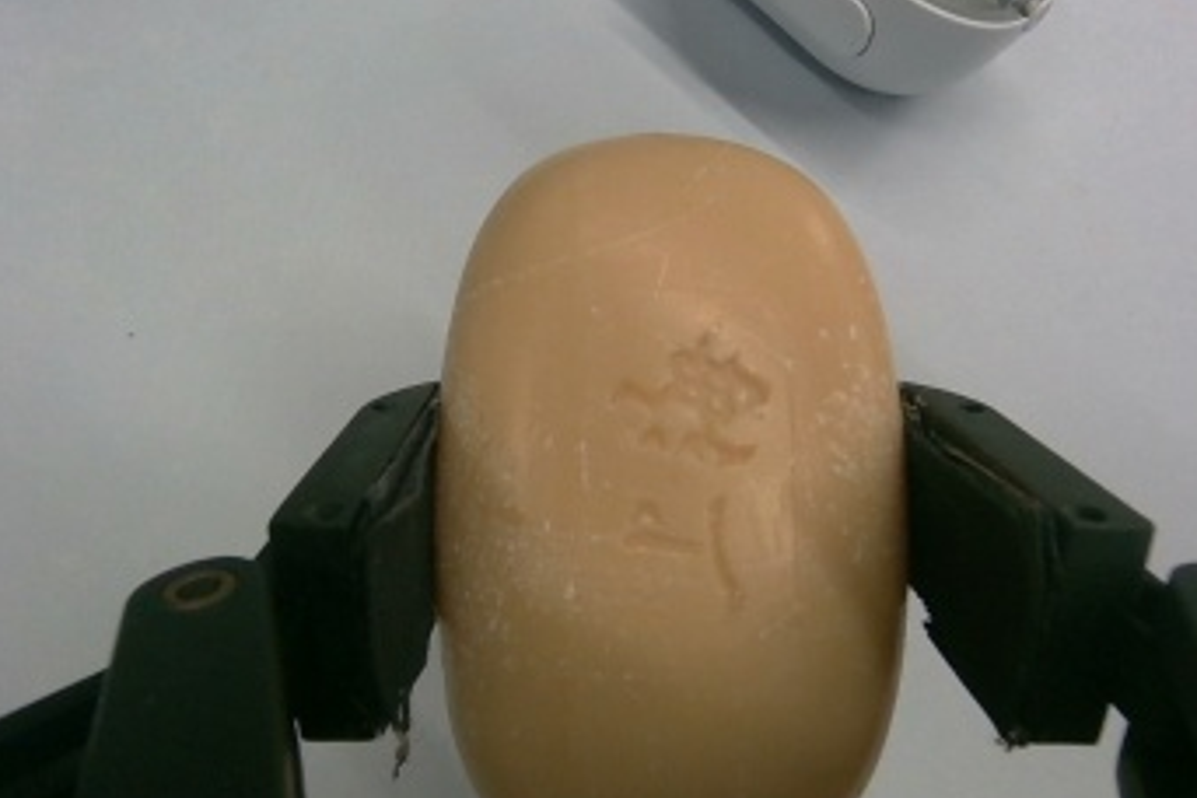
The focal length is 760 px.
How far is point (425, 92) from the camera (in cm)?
23.0
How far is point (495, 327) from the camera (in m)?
0.085
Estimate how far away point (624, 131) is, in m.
0.234
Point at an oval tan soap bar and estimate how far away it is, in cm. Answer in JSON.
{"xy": [670, 526], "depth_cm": 7.6}
